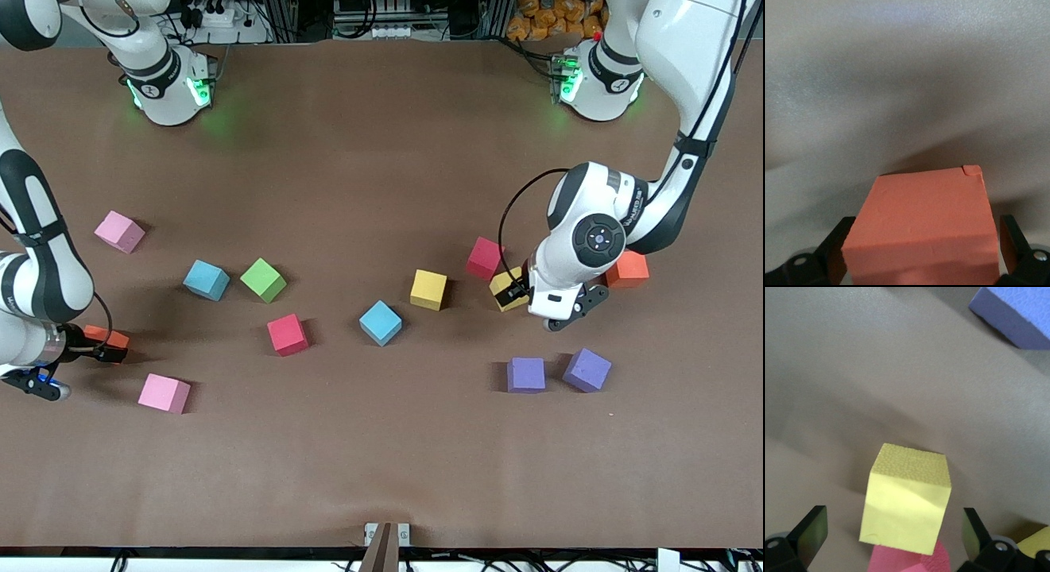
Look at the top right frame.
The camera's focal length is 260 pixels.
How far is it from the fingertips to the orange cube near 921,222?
6 cm
